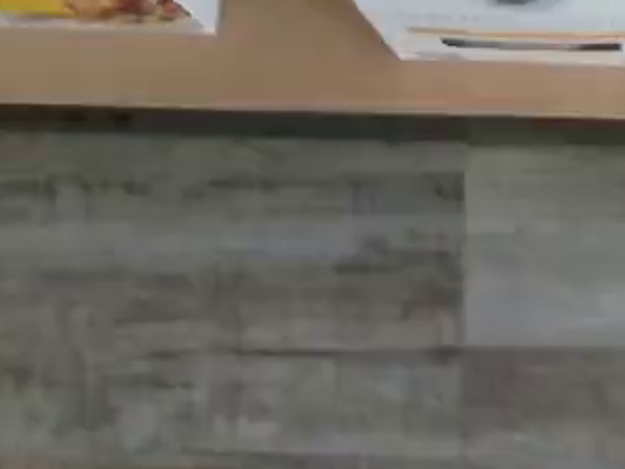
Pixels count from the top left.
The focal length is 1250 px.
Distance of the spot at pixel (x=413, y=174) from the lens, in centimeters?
around 60.2 cm
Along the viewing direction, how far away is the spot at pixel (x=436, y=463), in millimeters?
around 589 mm
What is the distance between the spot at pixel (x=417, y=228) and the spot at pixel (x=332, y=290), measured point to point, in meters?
around 0.051 m
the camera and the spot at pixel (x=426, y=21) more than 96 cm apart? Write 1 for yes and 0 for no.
0
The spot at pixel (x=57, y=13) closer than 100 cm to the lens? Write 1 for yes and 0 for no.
1
